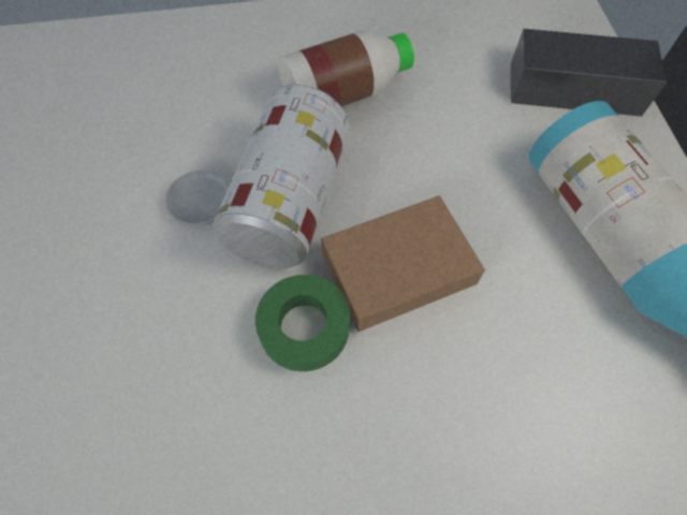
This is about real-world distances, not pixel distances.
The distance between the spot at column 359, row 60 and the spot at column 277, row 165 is 13.1 cm.
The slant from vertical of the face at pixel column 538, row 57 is 90 degrees.
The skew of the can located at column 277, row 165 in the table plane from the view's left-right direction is 75 degrees.
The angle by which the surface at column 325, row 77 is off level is 45 degrees.
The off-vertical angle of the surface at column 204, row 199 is 90 degrees.
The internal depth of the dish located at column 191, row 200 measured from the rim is 0.6 cm.
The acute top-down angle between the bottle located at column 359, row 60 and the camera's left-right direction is 25 degrees.
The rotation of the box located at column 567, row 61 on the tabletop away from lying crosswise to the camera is 8 degrees.
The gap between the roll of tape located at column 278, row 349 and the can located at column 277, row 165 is 0.7 cm.
